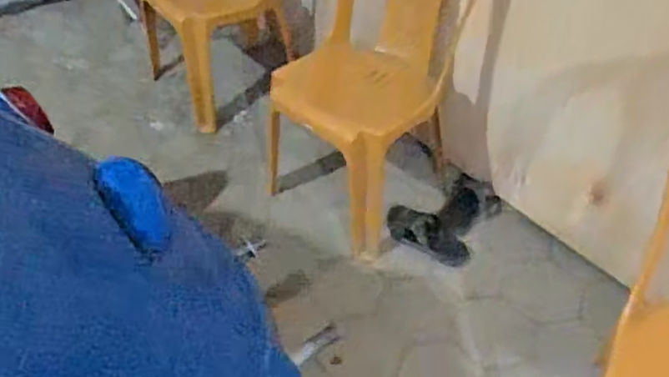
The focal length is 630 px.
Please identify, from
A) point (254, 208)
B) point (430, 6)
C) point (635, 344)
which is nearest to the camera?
point (635, 344)

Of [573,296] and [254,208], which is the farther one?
[254,208]

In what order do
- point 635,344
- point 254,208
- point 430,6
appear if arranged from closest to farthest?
point 635,344 < point 430,6 < point 254,208

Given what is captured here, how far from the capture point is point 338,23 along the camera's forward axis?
1697 millimetres

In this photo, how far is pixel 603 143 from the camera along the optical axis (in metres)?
1.560

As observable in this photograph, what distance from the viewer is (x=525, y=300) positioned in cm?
164.5

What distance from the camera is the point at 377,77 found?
1.735 metres

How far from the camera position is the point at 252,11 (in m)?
2.344

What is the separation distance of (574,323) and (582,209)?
0.294m

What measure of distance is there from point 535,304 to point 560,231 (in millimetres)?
233

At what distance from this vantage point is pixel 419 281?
168.1cm

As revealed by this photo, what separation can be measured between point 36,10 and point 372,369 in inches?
77.63

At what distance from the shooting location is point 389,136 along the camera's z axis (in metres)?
1.533

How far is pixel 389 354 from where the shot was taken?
164.4 centimetres

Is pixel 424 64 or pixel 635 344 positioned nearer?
pixel 635 344

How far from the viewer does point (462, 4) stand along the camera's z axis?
5.323 feet

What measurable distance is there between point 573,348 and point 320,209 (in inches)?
31.78

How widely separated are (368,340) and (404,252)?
0.263m

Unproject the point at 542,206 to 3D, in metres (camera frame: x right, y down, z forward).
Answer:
(0.579, 0.050, 1.762)

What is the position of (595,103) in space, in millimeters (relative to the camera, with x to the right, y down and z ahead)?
(635, -206, 1543)

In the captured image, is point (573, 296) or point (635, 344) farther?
point (573, 296)

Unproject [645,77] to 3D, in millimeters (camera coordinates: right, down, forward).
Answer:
(707, -253, 1440)

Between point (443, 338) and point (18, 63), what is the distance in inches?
62.99
